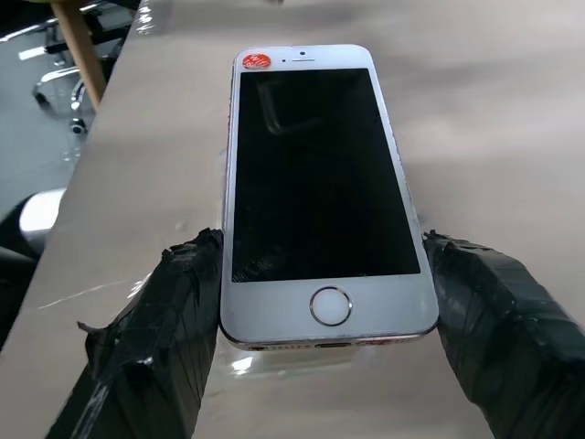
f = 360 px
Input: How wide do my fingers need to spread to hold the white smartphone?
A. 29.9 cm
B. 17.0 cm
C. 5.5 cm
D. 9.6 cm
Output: C
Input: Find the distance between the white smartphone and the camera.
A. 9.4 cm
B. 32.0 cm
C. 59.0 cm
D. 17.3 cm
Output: A
